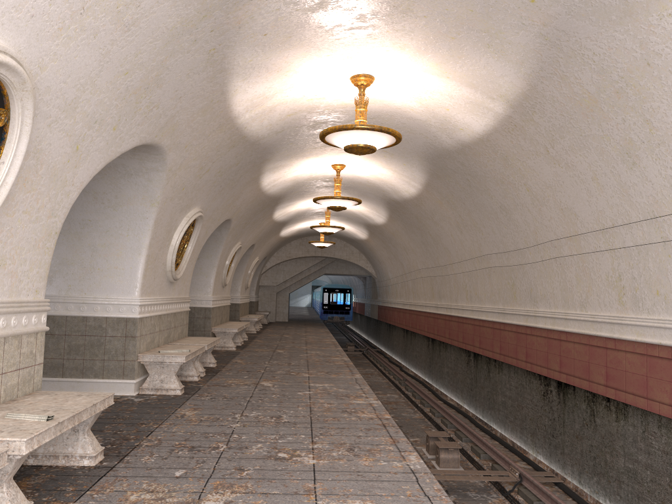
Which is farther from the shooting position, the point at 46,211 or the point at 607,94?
the point at 607,94

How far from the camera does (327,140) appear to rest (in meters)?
7.11

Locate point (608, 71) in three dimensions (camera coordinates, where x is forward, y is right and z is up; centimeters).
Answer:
(496, 232, 154)

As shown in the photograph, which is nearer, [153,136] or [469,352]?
[153,136]

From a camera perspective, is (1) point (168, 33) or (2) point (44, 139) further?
(1) point (168, 33)

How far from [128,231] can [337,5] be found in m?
3.90

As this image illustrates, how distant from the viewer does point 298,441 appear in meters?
5.32

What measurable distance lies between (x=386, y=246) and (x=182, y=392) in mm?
13030

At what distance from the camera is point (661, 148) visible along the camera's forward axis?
5.05 metres

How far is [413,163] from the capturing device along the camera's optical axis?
10.4 metres

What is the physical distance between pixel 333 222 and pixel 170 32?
16.6m

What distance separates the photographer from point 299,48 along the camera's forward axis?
603 centimetres

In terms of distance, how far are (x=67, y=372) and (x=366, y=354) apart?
688 inches

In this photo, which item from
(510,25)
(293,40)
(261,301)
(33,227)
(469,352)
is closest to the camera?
(33,227)

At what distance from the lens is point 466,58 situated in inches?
239

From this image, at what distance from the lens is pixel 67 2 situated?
11.2ft

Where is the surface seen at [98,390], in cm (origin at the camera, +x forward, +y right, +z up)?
(732, -299, -174)

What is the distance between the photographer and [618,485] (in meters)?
6.50

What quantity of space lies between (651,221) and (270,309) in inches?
905

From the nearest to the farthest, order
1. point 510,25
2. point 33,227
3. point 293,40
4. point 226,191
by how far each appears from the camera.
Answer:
point 33,227 → point 510,25 → point 293,40 → point 226,191

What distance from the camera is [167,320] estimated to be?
9053 millimetres

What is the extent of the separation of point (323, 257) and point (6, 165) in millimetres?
23491

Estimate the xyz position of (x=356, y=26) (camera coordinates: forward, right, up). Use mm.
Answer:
(5752, 204, 2228)
